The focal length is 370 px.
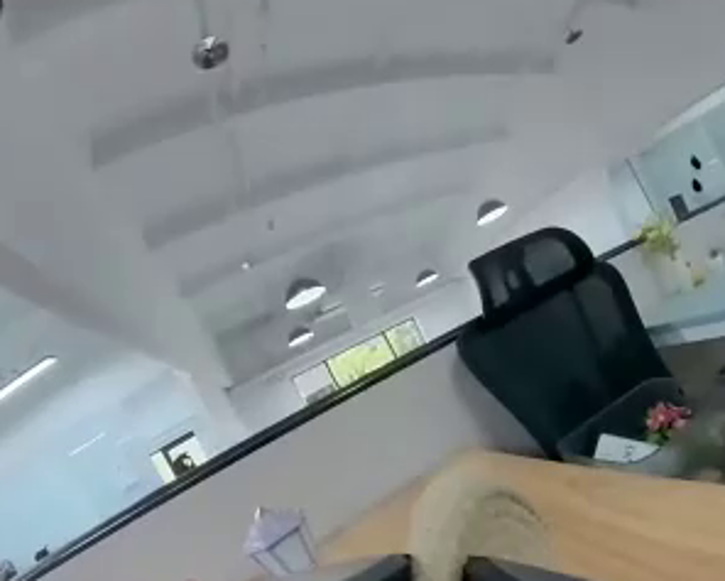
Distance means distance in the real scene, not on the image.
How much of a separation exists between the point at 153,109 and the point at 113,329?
1.879 metres

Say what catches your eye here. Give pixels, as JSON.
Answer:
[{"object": "beige cloth", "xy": [447, 557]}]

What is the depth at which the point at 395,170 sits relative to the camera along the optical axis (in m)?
6.009

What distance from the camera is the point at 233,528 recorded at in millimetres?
677

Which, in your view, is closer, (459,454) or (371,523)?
(371,523)

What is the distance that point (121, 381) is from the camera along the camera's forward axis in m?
5.070

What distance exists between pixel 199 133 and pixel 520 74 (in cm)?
419.9

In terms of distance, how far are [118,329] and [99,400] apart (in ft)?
10.108

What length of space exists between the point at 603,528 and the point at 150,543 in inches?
33.40

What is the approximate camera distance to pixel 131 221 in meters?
4.142

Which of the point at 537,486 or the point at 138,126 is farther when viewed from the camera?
the point at 138,126

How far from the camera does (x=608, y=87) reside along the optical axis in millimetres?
4443

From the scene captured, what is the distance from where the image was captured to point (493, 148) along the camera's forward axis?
652.5 cm

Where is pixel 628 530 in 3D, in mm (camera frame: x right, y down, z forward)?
(258, 228, 251)

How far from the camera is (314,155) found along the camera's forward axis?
15.920 ft

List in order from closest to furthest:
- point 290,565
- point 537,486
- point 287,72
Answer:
point 290,565
point 537,486
point 287,72

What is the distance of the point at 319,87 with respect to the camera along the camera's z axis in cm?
382.1

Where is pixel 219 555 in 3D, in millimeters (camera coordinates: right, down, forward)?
(-333, 533, 652)
